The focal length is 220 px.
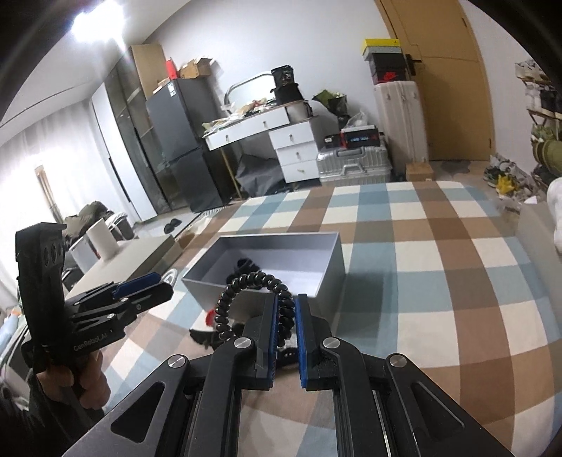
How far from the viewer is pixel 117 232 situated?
1.351 meters

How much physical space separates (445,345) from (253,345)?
0.606 feet

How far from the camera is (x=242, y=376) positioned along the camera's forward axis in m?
0.064

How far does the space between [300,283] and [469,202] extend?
36.0cm

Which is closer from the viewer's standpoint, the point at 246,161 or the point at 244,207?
the point at 244,207

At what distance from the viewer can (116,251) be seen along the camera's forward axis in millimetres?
537

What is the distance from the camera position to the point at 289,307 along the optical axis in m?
0.121

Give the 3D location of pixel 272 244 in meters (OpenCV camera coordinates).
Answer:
(-0.020, 0.001, 0.288)

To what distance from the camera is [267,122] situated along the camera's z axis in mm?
1455

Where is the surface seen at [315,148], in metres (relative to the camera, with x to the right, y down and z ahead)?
(0.213, -0.713, 1.506)

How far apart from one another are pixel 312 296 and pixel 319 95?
1.731m

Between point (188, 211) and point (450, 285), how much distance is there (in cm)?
261.1

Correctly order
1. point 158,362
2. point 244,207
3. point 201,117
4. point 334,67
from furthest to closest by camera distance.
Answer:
point 201,117
point 334,67
point 244,207
point 158,362

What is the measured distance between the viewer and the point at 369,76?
1.305 meters

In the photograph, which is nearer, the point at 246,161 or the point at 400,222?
the point at 400,222

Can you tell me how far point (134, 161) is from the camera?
2145mm

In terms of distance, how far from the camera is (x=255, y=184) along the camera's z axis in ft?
6.138
